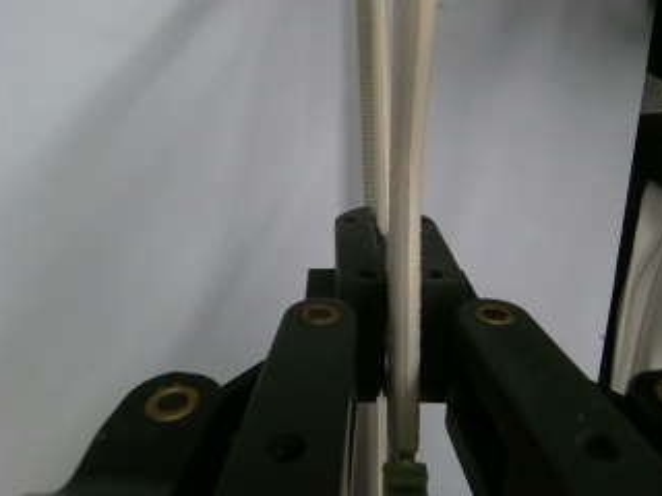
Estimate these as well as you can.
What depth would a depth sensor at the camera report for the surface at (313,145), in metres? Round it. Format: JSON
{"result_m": 0.17}
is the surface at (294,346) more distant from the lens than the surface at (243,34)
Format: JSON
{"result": false}
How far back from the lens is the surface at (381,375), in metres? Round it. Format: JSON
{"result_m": 0.09}
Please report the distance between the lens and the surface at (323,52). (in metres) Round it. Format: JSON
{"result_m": 0.19}
